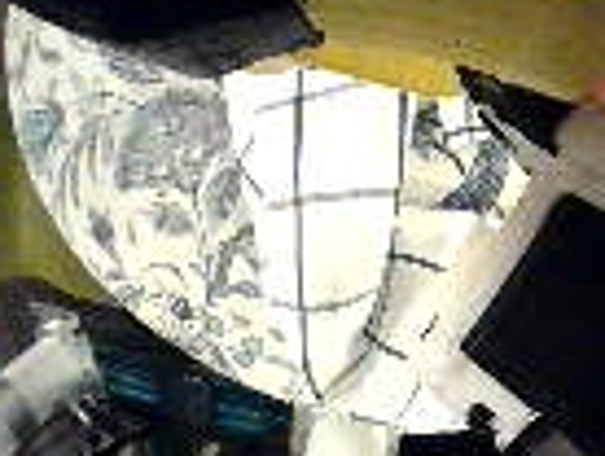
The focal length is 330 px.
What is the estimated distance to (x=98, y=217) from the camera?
0.310 m

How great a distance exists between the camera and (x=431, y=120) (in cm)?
21.9

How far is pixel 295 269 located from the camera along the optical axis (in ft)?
0.583

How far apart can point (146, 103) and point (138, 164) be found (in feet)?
0.170

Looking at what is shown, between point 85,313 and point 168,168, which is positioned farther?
point 85,313

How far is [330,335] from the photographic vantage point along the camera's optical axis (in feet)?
0.584

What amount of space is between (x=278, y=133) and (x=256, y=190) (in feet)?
0.125

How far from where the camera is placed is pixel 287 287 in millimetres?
185

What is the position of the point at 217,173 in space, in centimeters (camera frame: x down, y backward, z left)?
(-4.4, -26.7, 6.7)

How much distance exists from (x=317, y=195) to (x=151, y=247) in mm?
196

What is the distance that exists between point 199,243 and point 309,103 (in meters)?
0.160

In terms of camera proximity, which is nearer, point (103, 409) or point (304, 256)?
point (304, 256)

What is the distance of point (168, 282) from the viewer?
0.998 feet

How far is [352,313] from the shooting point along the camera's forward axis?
0.593 feet

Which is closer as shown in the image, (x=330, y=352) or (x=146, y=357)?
(x=330, y=352)

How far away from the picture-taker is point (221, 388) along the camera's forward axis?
15.95 inches

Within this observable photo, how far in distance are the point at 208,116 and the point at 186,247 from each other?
110mm

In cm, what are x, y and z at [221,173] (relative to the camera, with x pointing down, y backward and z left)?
(-4.4, -26.7, 6.3)

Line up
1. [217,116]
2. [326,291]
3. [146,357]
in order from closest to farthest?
[326,291]
[217,116]
[146,357]

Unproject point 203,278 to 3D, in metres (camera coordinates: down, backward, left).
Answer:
(0.042, -0.293, 0.088)

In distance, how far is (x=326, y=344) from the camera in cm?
17.8

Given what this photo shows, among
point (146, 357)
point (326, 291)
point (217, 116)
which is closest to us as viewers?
point (326, 291)

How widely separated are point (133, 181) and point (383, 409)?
275 mm
